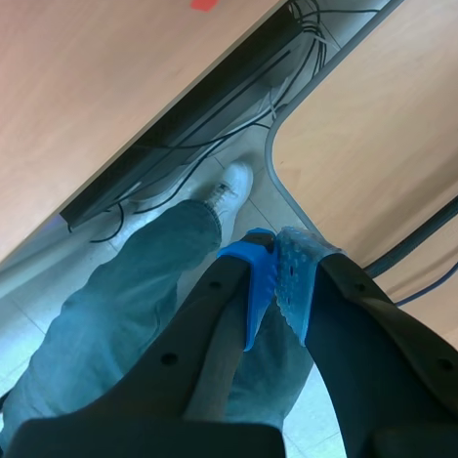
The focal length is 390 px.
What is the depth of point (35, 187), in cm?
45.0
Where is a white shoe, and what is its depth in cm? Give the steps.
Position in the image: (229, 196)
Endpoints: (210, 195), (240, 207)
Span in pixels = √((240 - 210)² + (207 - 195)²) = 32 px
Physical span ≈ 9.2 cm
Depth = focal length × physical span / span in pixels = 390 × 9.2 / 32 = 112.1 cm
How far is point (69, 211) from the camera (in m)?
0.60
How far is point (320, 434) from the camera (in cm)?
135.8
